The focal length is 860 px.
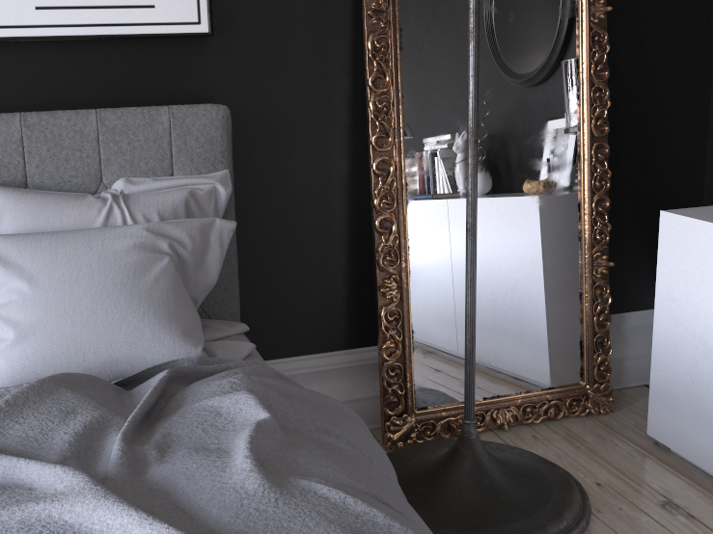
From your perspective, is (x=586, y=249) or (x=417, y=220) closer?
(x=417, y=220)

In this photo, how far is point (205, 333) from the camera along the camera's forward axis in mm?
2639

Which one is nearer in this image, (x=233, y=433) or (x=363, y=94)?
(x=233, y=433)

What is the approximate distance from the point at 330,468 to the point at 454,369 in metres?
1.64

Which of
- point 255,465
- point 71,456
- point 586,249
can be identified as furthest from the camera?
point 586,249

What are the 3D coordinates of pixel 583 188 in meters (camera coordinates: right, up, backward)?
(0.87, 0.30, -3.35)

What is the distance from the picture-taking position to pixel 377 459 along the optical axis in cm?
209

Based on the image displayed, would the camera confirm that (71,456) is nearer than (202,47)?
Yes

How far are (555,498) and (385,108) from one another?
142cm

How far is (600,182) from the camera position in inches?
133

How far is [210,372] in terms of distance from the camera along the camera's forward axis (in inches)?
88.0

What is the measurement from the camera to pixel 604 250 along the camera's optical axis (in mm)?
3437

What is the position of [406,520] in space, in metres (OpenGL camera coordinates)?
(0.09, -0.48, -1.63)

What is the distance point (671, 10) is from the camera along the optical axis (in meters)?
3.48

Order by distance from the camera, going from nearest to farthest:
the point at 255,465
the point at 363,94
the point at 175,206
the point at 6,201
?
the point at 255,465
the point at 6,201
the point at 175,206
the point at 363,94

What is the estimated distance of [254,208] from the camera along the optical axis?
3.07 m

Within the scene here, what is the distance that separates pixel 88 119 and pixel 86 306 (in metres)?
0.76

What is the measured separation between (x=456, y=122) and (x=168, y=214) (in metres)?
1.14

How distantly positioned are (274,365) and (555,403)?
3.69 feet

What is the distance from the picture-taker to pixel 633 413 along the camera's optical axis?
11.5ft

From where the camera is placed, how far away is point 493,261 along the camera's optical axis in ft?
10.8

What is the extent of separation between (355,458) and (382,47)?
1.65 metres

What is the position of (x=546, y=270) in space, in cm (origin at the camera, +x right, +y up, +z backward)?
(74, -1, -336)
